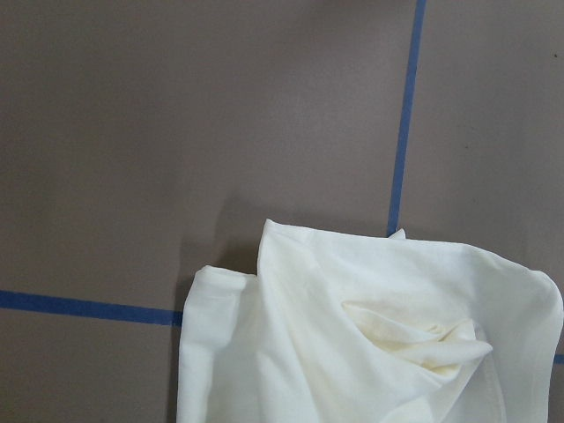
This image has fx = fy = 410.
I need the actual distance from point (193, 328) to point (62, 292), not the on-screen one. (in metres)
0.082 m
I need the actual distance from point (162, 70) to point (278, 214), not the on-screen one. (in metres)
0.129 m
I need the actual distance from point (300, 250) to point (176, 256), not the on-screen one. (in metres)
0.083 m
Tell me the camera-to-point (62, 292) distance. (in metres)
0.248 m
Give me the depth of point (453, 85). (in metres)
0.385 m
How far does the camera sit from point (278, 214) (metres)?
0.306 m
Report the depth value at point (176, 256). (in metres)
0.276 m
